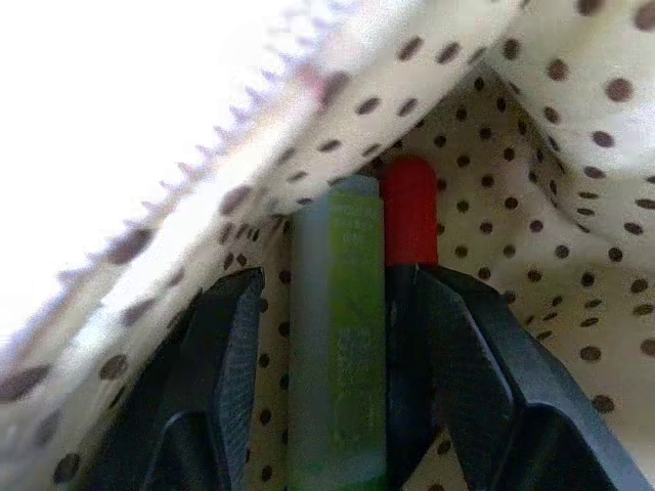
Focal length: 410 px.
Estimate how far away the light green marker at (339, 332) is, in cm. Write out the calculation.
Physical size ≈ 2.5 cm
Edge pixels: (290, 332), (385, 332)
Apparent size = 385 − 290 = 95 px
Depth = focal length × physical size / apparent size = 410 × 2.5 / 95 = 10.8 cm
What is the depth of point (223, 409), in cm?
6.0
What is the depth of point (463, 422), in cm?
7.2
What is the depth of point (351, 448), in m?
0.097
